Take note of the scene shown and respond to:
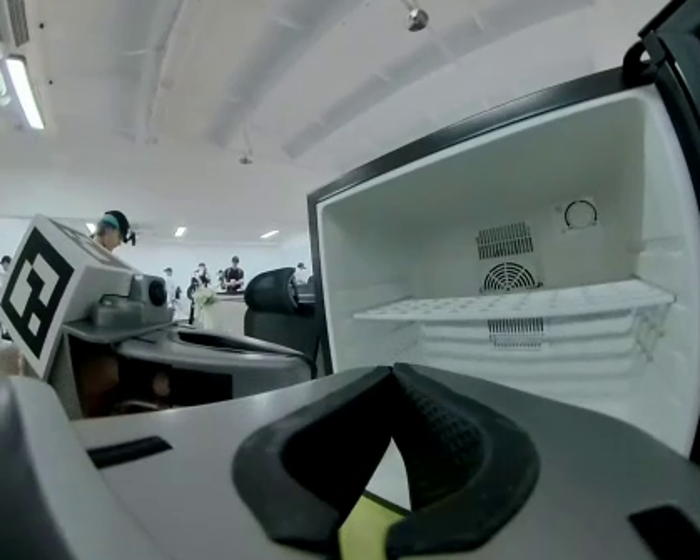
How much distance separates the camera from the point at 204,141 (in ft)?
11.521

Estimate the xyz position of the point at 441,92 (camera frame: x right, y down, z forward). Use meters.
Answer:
(1.143, -2.452, 2.608)

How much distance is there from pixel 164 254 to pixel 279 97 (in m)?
3.672

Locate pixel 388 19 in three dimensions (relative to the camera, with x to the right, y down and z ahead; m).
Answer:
(0.273, -2.611, 1.735)

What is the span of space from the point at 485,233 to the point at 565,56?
3.552m

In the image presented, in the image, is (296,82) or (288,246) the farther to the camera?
(288,246)

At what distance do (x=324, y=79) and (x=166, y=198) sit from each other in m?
3.737

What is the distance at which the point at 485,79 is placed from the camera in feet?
7.364

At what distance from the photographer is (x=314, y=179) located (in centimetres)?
454.2

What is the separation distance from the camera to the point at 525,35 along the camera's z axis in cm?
169.6

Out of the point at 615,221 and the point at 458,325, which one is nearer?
the point at 615,221

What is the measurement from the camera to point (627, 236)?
19.2cm

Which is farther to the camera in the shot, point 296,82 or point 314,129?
point 314,129

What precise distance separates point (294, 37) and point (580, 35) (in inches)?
132.91

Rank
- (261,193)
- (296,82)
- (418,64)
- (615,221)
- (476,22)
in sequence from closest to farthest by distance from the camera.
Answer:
(615,221)
(476,22)
(418,64)
(296,82)
(261,193)

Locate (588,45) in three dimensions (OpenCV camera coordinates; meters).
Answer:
(2.683, -2.655, 1.324)

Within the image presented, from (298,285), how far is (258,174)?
4.133 m

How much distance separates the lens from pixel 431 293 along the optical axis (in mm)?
453

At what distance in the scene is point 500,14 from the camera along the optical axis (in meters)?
1.469

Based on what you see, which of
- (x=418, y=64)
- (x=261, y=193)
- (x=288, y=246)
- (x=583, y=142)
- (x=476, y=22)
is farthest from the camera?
(x=288, y=246)

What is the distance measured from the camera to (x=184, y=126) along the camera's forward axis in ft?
10.098

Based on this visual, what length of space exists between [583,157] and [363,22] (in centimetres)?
297.9

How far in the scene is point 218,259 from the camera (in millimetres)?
4834
